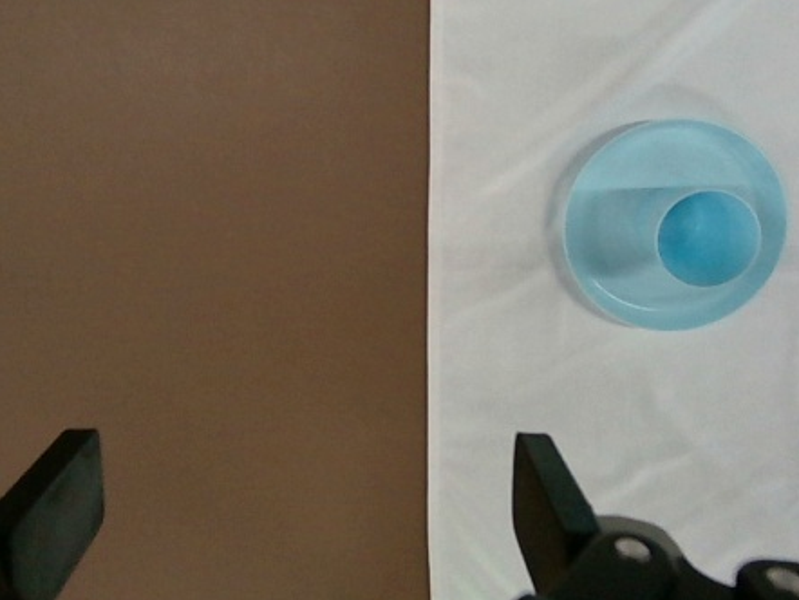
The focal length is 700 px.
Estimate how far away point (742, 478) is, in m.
0.64
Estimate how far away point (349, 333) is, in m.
0.65
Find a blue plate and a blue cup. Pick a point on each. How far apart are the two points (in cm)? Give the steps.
Blue plate: pixel (631, 252), depth ~ 61.2 cm
Blue cup: pixel (711, 239), depth ~ 58.9 cm
Difference across the image ~ 6.0 cm
Depth difference = 61.2 - 58.9 = 2.3 cm
Distance = sqrt(difference across the image**2 + depth difference**2) = sqrt(6.0**2 + 2.3**2) = 6.4 cm
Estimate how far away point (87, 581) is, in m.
0.72
